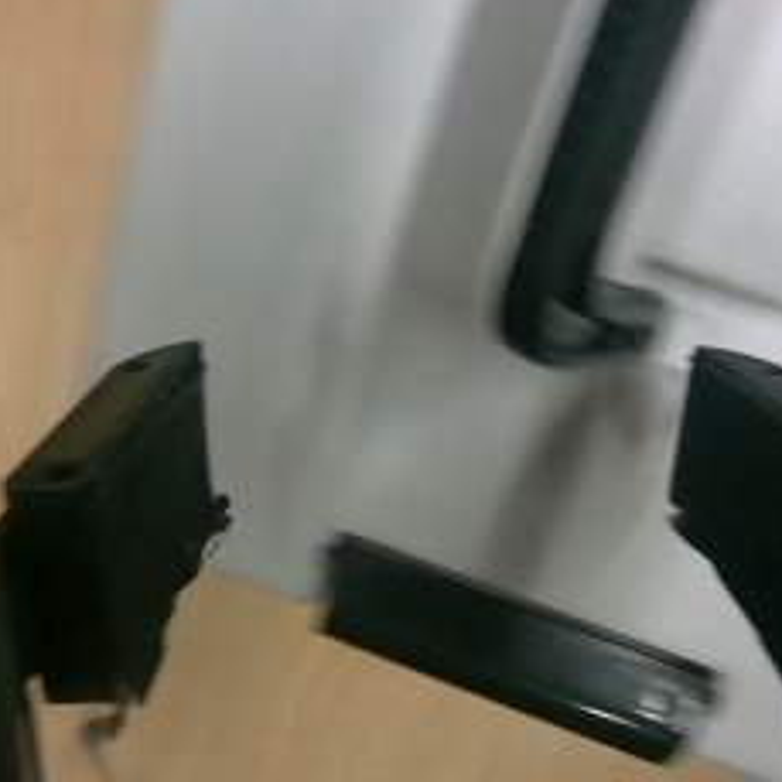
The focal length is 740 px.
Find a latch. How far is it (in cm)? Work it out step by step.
Pixel: (517, 643)
Edge pixels: (495, 700), (531, 604)
Apparent span = sqrt((531 - 495)^2 + (700 - 604)^2) = 103 px
Actual span: about 1.7 cm
Depth = focal length * actual span / apparent span = 740 * 1.7 / 103 = 12.2 cm
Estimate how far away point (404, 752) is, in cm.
31.2
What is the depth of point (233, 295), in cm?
27.0
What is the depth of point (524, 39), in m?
0.230
